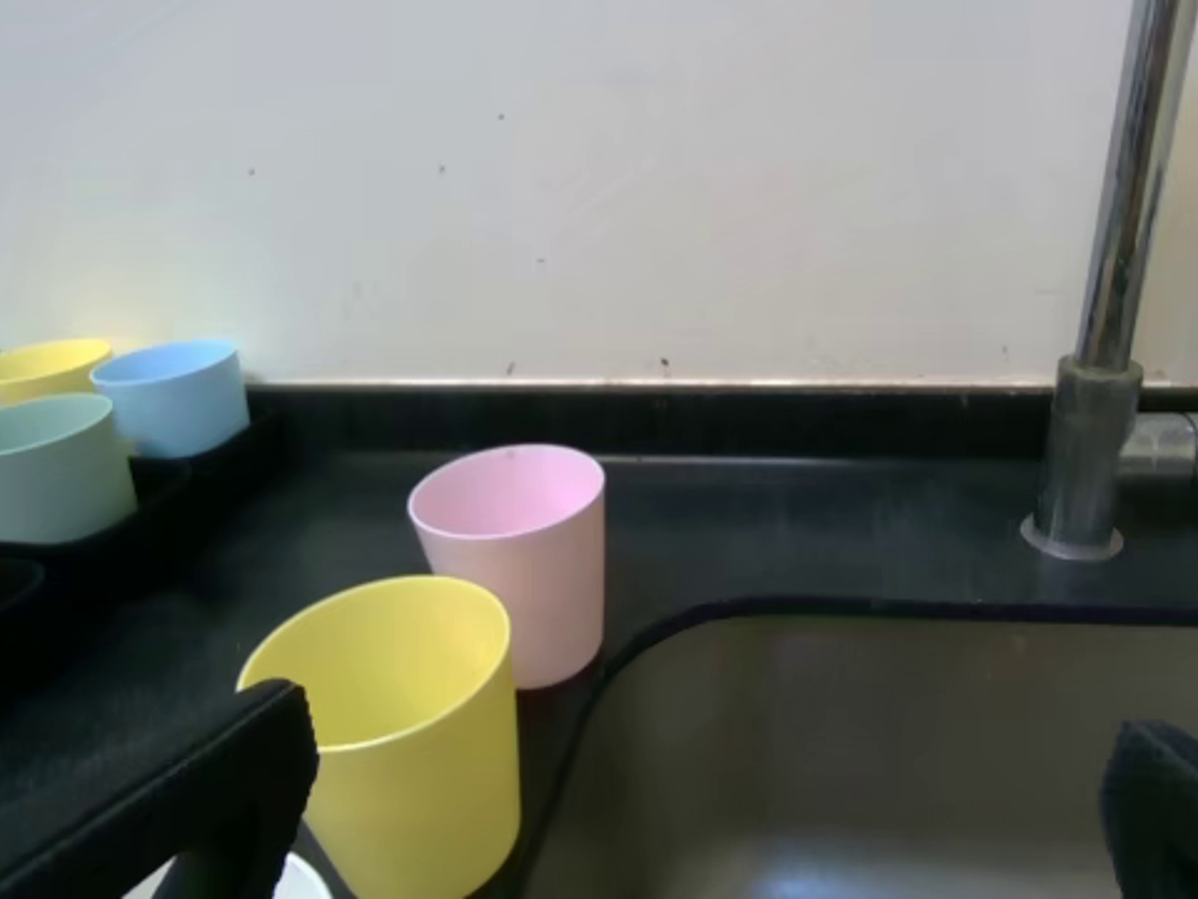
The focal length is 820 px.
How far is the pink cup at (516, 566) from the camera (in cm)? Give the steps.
Actual size ≈ 6.6 cm
Edges: (430, 566), (602, 566)
Size in the image = 602 - 430 = 172 px
Distance = focal length * actual size / size in the image = 820 * 6.6 / 172 = 31.5 cm
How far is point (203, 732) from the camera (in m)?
0.080
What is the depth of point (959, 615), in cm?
37.5
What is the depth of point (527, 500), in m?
0.350
